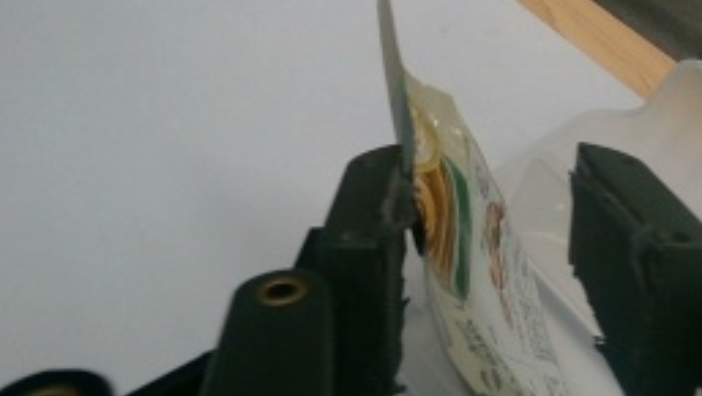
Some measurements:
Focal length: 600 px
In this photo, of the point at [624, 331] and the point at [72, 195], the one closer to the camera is the point at [624, 331].
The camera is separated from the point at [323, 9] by 353 millimetres.
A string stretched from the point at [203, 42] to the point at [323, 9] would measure 71 millimetres.
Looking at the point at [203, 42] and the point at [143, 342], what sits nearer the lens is the point at [143, 342].
